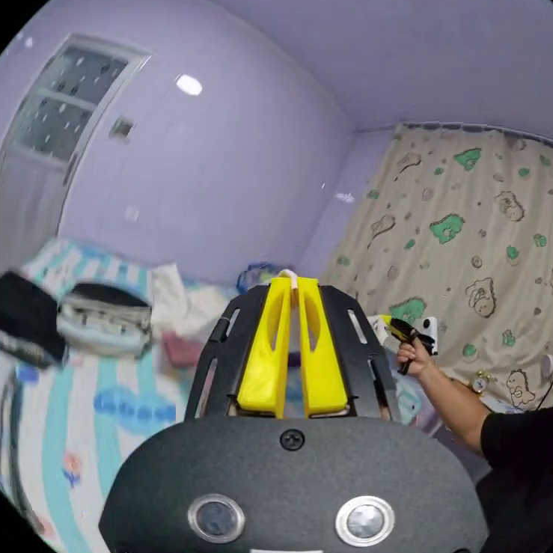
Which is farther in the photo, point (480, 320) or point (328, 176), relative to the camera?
point (328, 176)

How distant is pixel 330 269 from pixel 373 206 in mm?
890

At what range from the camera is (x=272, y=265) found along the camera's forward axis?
2705mm

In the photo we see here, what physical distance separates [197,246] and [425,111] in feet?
10.16

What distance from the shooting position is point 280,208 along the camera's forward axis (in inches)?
97.92

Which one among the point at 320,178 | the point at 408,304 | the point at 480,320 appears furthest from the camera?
the point at 320,178

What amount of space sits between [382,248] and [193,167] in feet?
6.70

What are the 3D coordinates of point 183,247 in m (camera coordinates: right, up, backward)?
(-0.951, 0.294, -2.032)

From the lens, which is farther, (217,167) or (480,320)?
(217,167)

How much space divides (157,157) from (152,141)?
0.17 meters

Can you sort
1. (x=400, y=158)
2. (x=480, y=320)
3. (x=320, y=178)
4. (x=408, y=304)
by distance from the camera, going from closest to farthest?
1. (x=480, y=320)
2. (x=408, y=304)
3. (x=400, y=158)
4. (x=320, y=178)

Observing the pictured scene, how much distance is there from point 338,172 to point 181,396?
3.10m

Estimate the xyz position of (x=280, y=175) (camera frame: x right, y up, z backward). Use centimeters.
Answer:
(3.5, 120.0, -233.5)

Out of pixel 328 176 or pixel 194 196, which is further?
pixel 328 176

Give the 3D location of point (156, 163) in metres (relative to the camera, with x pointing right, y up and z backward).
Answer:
(-1.126, 1.025, -1.613)

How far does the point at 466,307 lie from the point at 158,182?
9.473 ft

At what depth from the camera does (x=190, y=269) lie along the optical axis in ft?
7.04

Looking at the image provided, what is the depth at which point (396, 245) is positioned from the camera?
1.82 metres

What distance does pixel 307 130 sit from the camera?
2.26 metres

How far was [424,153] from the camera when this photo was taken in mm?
1745

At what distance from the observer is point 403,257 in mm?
1737

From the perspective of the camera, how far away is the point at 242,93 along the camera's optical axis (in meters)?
1.72

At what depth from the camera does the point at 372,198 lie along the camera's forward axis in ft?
7.11
